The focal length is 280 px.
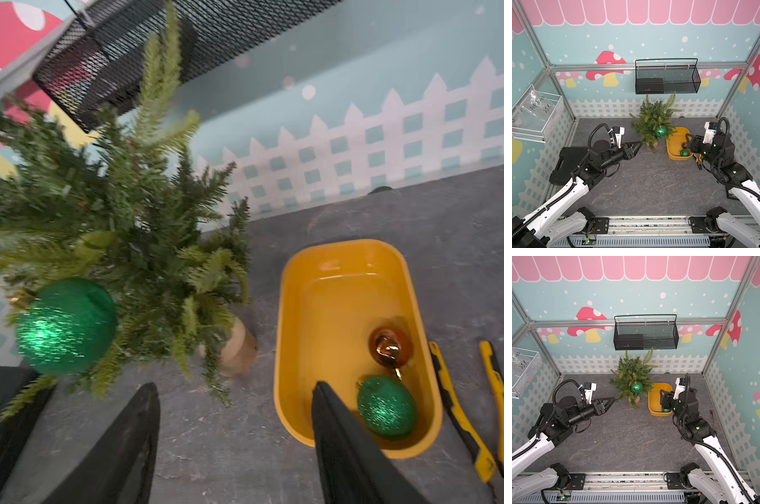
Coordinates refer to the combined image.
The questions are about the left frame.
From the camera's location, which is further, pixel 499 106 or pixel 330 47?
pixel 499 106

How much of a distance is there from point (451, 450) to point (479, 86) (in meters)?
0.47

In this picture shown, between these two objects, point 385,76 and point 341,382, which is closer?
point 341,382

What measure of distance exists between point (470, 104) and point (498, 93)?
3.4cm

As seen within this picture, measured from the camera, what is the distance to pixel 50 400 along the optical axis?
543 mm

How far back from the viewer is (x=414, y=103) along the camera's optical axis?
18.56 inches

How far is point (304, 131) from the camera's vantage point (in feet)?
1.73

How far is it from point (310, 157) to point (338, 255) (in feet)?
0.72

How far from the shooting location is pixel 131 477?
7.1 cm

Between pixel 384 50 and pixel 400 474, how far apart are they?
0.51 metres

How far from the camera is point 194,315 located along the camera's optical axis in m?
0.21

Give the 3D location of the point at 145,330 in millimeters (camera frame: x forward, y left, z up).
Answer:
(256, 99, -67)

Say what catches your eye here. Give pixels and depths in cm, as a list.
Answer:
- tray (288,297): 42.5 cm

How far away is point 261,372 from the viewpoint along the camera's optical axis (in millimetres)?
425

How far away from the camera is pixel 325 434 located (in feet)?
0.28

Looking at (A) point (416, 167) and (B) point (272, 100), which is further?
(A) point (416, 167)

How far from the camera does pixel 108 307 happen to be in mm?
188

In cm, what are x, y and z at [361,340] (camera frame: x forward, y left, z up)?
(39.7, -14.8, -11.3)
